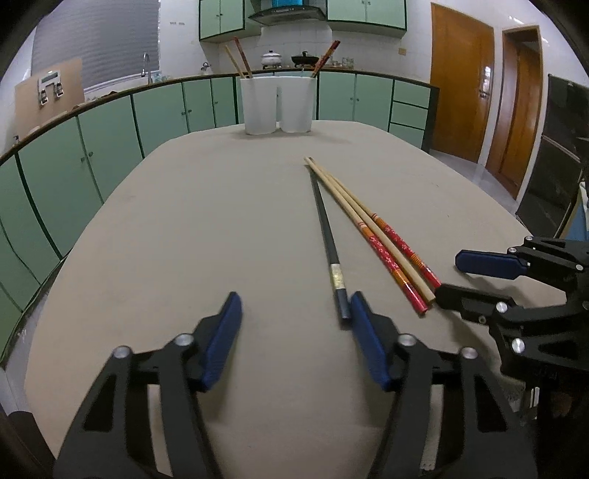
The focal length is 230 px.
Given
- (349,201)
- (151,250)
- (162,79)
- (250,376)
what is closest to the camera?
(250,376)

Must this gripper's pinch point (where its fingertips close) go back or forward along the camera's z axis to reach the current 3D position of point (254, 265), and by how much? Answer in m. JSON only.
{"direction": "forward", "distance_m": 0.022}

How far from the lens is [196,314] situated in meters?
0.12

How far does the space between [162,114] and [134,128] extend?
279 mm

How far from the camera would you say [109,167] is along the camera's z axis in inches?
39.72

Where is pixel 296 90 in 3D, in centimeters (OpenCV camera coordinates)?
(0.0, -30.0, 37.8)

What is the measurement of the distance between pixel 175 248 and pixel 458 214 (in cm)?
28.7

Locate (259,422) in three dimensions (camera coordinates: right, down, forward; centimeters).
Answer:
(-1.7, 8.1, 7.7)

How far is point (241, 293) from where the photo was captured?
13.5cm

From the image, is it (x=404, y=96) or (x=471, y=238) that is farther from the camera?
(x=404, y=96)

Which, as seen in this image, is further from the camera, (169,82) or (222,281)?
(169,82)

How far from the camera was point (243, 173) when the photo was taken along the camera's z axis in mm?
272

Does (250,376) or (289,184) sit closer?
(250,376)

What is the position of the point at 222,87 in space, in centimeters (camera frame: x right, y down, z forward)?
(-77.2, -160.9, 188.1)

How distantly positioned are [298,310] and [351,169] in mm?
220

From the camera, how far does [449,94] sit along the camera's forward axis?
182.8 cm

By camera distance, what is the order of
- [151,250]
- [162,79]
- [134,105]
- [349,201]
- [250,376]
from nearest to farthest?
[250,376] < [151,250] < [349,201] < [134,105] < [162,79]

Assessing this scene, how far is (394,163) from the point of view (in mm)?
312

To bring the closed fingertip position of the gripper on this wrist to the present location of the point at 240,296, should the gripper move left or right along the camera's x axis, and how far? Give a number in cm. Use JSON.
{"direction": "left", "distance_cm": 3.4}

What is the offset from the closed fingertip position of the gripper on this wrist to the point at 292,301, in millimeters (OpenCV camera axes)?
(-2, 0, 1)

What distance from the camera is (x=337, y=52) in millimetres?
1948

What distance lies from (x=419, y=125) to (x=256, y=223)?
237.4 cm

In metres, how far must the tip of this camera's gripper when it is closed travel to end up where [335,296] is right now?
0.02

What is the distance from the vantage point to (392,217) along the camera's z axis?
7.79 inches

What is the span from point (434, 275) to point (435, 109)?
7.859 ft

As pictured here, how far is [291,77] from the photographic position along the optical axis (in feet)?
1.17

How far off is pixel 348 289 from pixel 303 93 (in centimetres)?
41.0
